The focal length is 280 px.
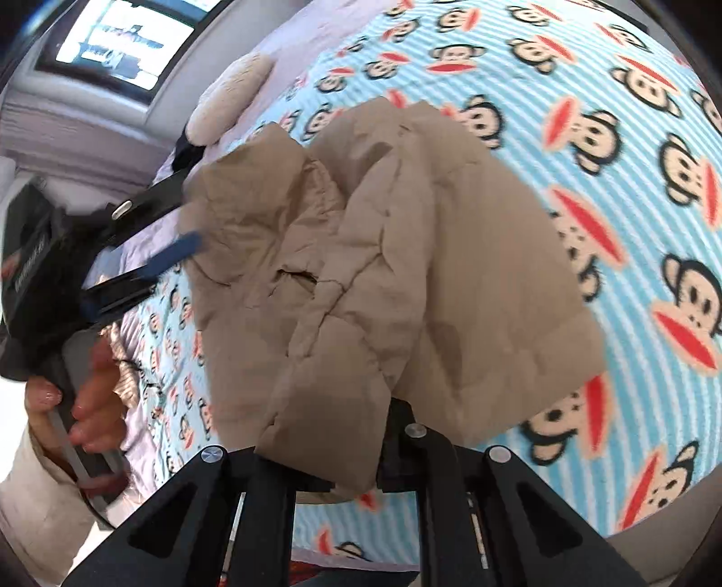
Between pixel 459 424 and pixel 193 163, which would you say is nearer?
pixel 459 424

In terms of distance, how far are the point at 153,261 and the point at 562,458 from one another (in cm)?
31.1

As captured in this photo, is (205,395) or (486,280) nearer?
(486,280)

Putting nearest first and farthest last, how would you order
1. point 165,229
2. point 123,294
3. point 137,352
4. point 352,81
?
point 123,294
point 352,81
point 137,352
point 165,229

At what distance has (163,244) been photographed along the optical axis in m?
0.860

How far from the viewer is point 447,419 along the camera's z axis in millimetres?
160

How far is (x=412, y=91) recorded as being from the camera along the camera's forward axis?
0.850ft

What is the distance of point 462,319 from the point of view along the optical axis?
6.45 inches

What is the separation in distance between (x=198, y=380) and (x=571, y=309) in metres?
0.570

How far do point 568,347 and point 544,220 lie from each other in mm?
91

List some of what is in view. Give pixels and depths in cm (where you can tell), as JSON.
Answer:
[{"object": "pillow", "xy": [230, 95], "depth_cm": 53.7}, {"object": "blanket", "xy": [631, 180]}, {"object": "bed", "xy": [298, 41]}, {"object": "jacket", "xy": [388, 271]}]

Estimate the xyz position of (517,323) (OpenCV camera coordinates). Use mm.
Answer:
(102, 10, 151)

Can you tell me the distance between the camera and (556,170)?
15.6 centimetres

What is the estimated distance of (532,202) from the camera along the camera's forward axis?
0.163 m

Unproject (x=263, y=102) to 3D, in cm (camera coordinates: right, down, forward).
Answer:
(-22.2, -50.7, 51.8)

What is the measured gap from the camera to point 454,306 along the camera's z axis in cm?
16.6

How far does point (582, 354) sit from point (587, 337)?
0.012 meters

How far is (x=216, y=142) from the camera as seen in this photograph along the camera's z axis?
0.681 m
